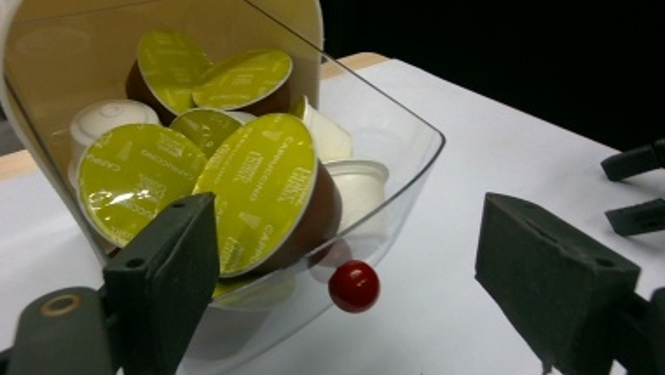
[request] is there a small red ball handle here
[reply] yep
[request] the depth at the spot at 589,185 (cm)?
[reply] 37.4 cm
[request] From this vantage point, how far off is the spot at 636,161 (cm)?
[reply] 35.5 cm
